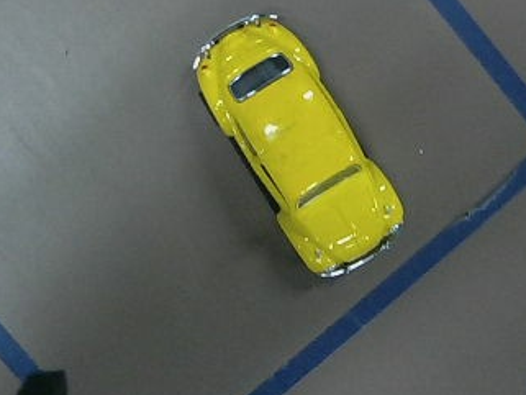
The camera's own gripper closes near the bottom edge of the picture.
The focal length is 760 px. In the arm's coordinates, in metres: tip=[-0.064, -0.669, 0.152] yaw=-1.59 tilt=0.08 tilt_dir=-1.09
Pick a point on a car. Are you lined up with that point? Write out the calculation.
Car: pixel (336, 205)
Spot straight below the gripper: (237, 233)
Error right in the picture ≈ 0.039 m
Error up in the picture ≈ 0.014 m
Picture right, in the arm's axes = (cos(yaw), sin(yaw)) = (cos(-1.59), sin(-1.59)) = (-0.019, -1.000)
Picture up, in the arm's axes = (-sin(yaw), cos(yaw)) = (1.000, -0.019)
Move = error right × picture right + error up × picture up = 0.039 × (-0.019, -1.000) + 0.014 × (1.000, -0.019) = (0.013, -0.039) m
New position = tip + move = (-0.064, -0.669) + (0.013, -0.039) = (-0.051, -0.708) m
Length of the move = √(0.013² + (-0.039)²) = 0.041 m
Lined up (within 0.02 m)? 0.041 ≥ 0.02, so no
